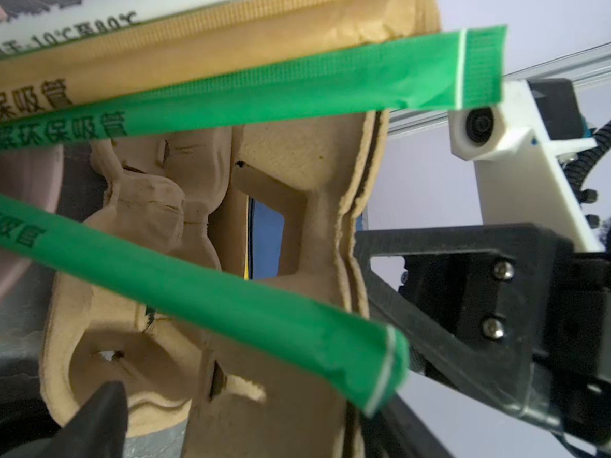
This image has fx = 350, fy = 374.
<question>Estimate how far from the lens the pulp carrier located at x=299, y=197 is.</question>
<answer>Roughly 14.5cm.</answer>
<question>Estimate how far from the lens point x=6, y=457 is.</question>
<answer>Roughly 12.4cm.</answer>
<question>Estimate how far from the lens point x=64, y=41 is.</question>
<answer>Roughly 6.5cm.</answer>
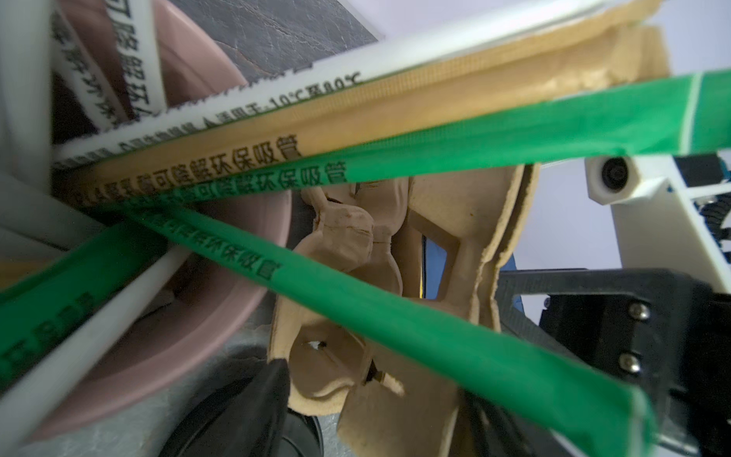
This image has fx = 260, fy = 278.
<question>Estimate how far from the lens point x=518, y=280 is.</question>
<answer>Roughly 12.7cm.</answer>
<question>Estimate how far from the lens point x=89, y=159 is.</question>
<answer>Roughly 8.4cm.</answer>
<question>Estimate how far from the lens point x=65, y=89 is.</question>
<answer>Roughly 7.5cm.</answer>
